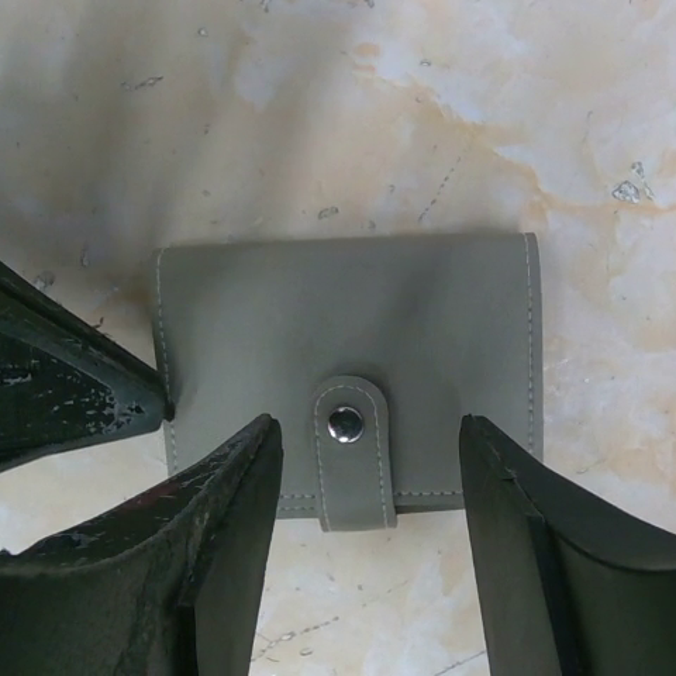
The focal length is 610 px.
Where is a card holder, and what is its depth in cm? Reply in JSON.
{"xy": [355, 331], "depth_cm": 16.4}
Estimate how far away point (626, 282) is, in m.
0.178
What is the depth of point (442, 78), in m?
0.169
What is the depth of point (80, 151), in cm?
17.0
